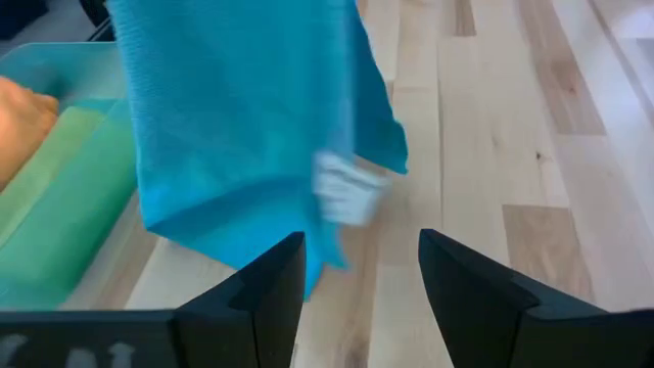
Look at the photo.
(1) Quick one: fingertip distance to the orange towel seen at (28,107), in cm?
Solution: Close to 33.9 centimetres.
